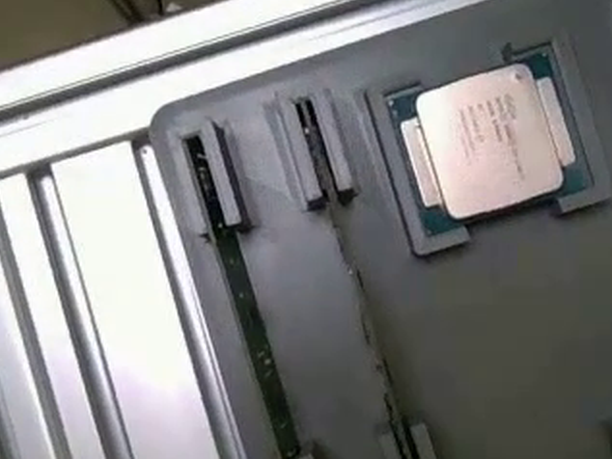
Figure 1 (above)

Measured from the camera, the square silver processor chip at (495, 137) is 0.244 metres away.
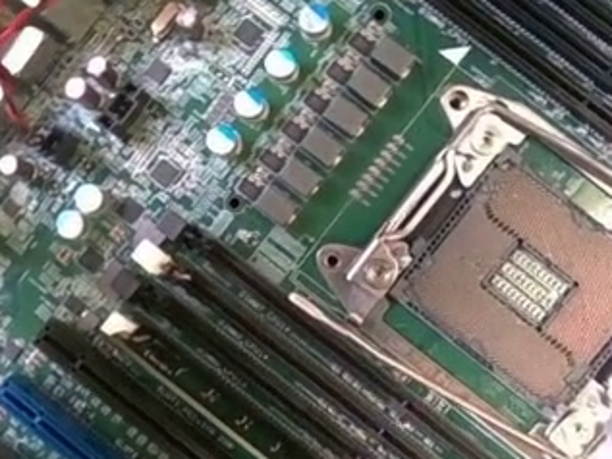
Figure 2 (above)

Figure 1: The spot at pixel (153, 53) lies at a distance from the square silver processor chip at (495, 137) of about 0.119 metres.
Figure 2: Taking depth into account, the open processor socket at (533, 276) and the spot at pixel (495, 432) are 0.045 metres apart.
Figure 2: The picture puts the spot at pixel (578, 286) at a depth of 0.210 metres.
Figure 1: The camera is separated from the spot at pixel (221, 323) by 0.253 metres.
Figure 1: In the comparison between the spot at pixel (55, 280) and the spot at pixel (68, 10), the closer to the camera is the spot at pixel (55, 280).
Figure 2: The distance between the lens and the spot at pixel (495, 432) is 0.210 metres.
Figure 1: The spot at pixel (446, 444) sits 0.247 metres from the camera.
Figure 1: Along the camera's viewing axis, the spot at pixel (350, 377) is 0.250 metres out.
